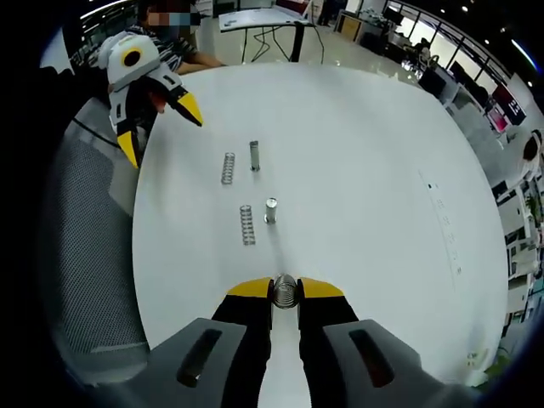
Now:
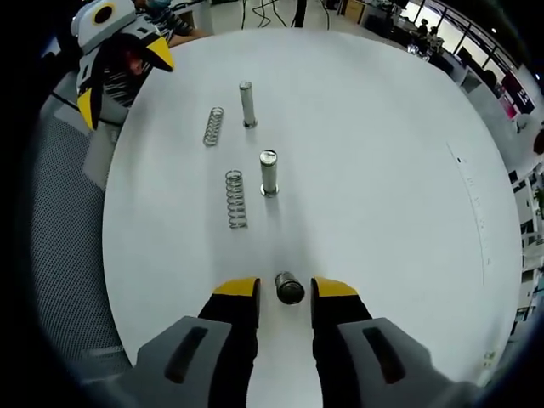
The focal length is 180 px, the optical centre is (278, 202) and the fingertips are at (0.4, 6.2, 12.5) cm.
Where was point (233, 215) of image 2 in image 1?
[245, 236]
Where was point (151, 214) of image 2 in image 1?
[180, 234]
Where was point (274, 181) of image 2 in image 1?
[273, 215]
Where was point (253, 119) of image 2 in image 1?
[258, 165]
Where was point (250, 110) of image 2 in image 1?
[256, 160]
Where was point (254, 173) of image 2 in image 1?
[259, 206]
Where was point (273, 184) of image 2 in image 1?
[273, 217]
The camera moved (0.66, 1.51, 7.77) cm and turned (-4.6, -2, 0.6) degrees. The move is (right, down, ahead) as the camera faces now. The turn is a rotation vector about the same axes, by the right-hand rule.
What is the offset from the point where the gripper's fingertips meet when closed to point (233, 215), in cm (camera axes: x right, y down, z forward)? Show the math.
Match in image 1: (245, 236)
Lens distortion: small
Corrected for the turn = (245, 236) rotated by (4.6, 2, -0.6) degrees = (252, 221)
Shift in x = 252 - 233 = 19 px
Pixels from centre = 252 - 278 = -26 px
Depth = (focal length · move right - pixels from centre · move ahead) / shift = (180 · 0.66 - (-26) · 7.77) / 19 = (118.8 - (-202.02)) / 19 = 320.82 / 19 = 16.9 cm
Right of the camera = (x - centre x) · depth / focal length = (233 - 278) · 16.9 / 180 = -4.2 cm
Down from the camera = (y - centre y) · depth / focal length = (215 - 202) · 16.9 / 180 = 1.2 cm
From the fingertips = (right, down, depth) - fingertips = (-4.2, 1.2, 16.9) - (0.4, 6.2, 12.5) = (-4.6, -5.0, 4.4) cm
Between the fingers? no
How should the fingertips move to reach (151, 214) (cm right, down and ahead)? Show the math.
Match in image 1: (180, 234)
Lens distortion: too large to triangulate
Depth ≈ 15.8 cm
Right of the camera ≈ -13.6 cm
Down from the camera ≈ 1.3 cm
From the fingertips = (right, down, depth) - fingertips = (-13.6, 1.3, 15.8) - (0.4, 6.2, 12.5) = (-14.0, -4.9, 3.3) cm
Between the fingers? no
